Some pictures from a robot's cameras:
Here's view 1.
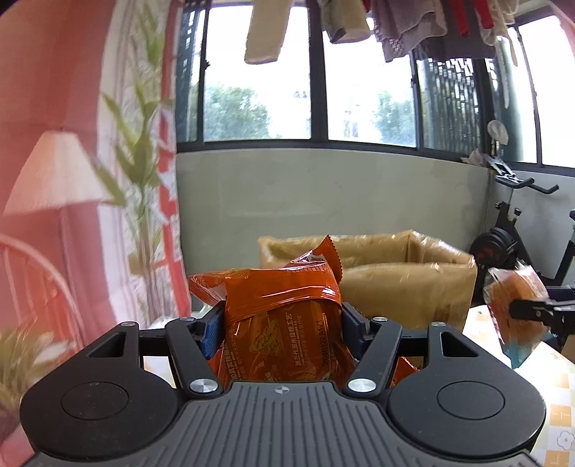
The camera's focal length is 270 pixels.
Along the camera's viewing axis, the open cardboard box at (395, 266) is thirty centimetres out.
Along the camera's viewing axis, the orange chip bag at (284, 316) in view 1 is twelve centimetres out.
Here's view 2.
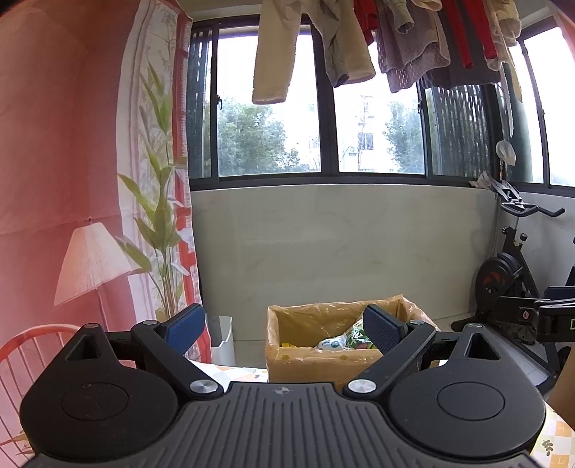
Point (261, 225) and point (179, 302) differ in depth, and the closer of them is point (179, 302).
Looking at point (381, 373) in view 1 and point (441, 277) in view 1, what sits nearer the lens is point (381, 373) in view 1.
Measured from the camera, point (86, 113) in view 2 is thirty-six centimetres away.
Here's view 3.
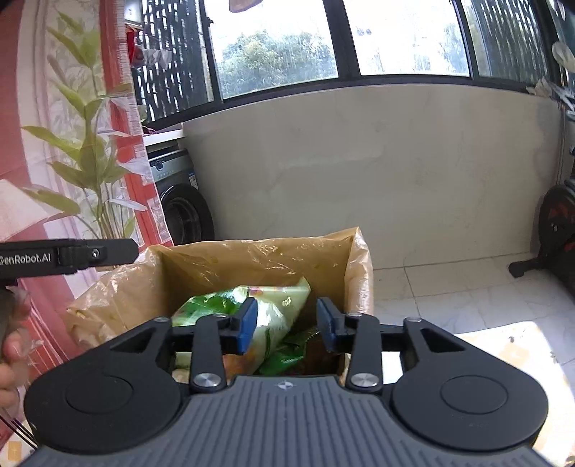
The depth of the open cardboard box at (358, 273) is twenty-one centimetres.
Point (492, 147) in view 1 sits one hundred fifty-five centimetres from the camera.
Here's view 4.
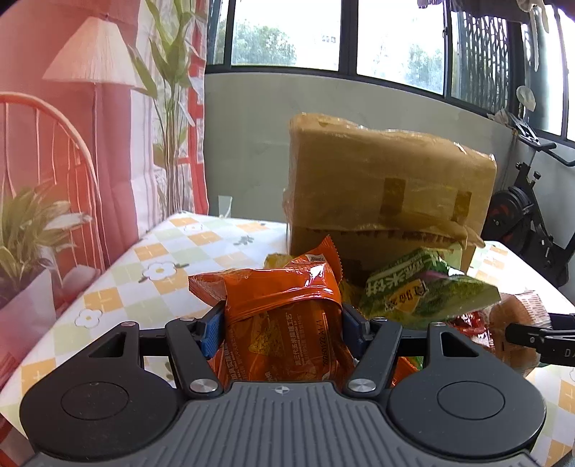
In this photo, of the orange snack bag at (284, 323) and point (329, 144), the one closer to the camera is the orange snack bag at (284, 323).
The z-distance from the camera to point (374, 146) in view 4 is twenty-eight centimetres.
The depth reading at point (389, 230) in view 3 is one hundred thirty-six centimetres.
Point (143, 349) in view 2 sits eight centimetres from the camera.
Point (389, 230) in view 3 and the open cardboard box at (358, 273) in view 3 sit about one hundred twenty-five centimetres from each other.
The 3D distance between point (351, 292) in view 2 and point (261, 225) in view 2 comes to seventy-two centimetres.
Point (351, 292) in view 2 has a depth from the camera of one hundred sixty-eight centimetres.
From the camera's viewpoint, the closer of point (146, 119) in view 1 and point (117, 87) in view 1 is point (117, 87) in view 1.
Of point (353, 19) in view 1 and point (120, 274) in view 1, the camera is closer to point (120, 274) in view 1.
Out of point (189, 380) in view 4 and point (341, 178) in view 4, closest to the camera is point (189, 380) in view 4.
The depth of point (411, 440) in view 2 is four centimetres.
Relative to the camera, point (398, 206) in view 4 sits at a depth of thirty-one centimetres.
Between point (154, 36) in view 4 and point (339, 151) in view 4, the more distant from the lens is point (154, 36) in view 4.
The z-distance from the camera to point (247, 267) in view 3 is thirty-three centimetres.
